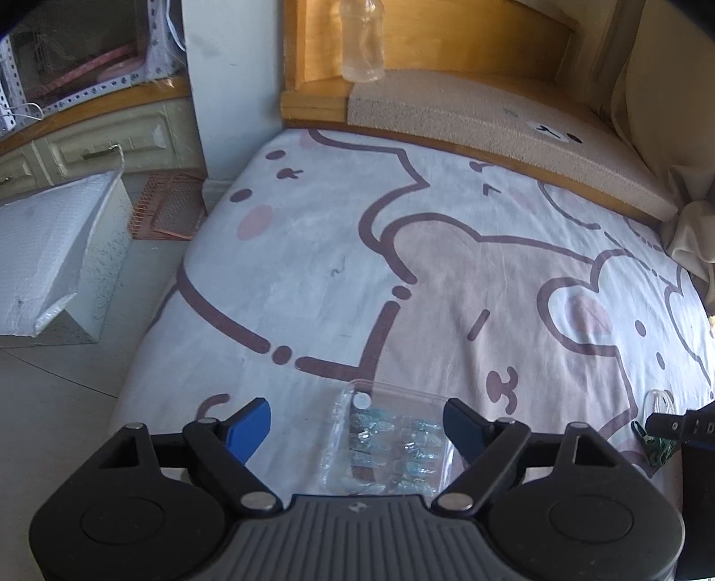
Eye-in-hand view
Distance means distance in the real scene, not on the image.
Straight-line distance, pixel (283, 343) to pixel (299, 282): 5 cm.
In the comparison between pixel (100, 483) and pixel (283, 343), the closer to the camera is pixel (100, 483).
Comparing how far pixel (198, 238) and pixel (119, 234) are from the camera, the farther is pixel (119, 234).
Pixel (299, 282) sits 25 cm from the camera.
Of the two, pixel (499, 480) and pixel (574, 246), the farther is pixel (574, 246).
